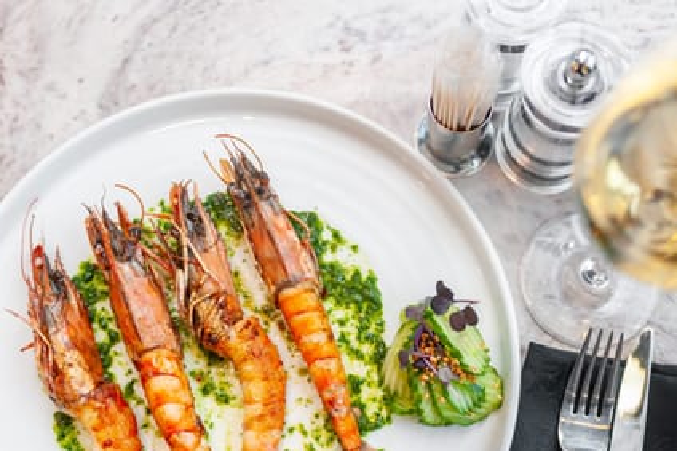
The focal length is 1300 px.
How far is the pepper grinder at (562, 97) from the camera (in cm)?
66.8
